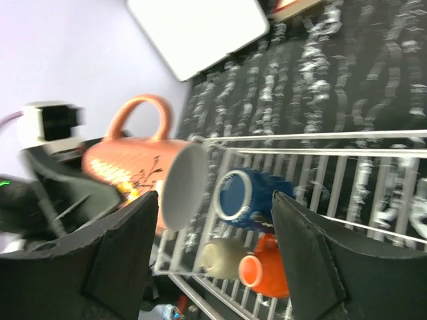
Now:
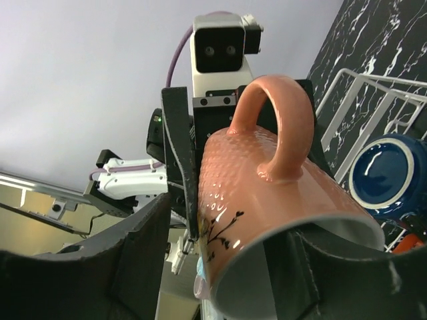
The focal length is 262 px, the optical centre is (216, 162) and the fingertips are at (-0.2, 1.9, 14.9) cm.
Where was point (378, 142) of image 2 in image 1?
[228, 174]
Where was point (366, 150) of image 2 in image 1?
[222, 181]
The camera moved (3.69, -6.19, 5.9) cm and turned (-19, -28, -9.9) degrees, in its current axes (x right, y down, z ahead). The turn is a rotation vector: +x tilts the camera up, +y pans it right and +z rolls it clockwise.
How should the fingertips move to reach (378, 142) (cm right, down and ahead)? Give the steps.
Same point in image 1: (228, 174)
Lens distortion: small
Corrected for the turn = (228, 174) rotated by (19, 28, 9.9) degrees = (381, 93)
Shift in y = 93 − 142 = -49 px
Pixels from centre = 93 − 162 = -69 px
Depth = (focal length × move down − pixels from centre × move ahead) / shift = (262 × (-6.19) − (-69) × 5.9) / (-49) = (-1621.78 − (-407.1)) / (-49) = -1214.68 / (-49) = 24.8 cm
Right of the camera ≈ 15.6 cm
Down from the camera ≈ -2.0 cm
Offset = (right, down, depth) − fingertips = (15.6, -2.0, 24.8) − (-0.2, 1.9, 14.9) = (15.8, -3.9, 9.9) cm
Is that point where the fingertips would close? no
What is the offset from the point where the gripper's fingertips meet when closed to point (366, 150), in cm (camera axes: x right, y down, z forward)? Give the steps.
Same point in image 1: (222, 181)
Lens distortion: small
Corrected for the turn = (222, 181) rotated by (19, 28, 9.9) degrees = (371, 101)
Shift in y = 101 − 150 = -49 px
Pixels from centre = 101 − 162 = -61 px
Depth = (focal length × move down − pixels from centre × move ahead) / shift = (262 × (-6.19) − (-61) × 5.9) / (-49) = (-1621.78 − (-359.9)) / (-49) = -1261.88 / (-49) = 25.8 cm
Right of the camera ≈ 15.0 cm
Down from the camera ≈ -1.2 cm
Offset = (right, down, depth) − fingertips = (15.0, -1.2, 25.8) − (-0.2, 1.9, 14.9) = (15.2, -3.1, 10.9) cm
Is that point where the fingertips would close? no
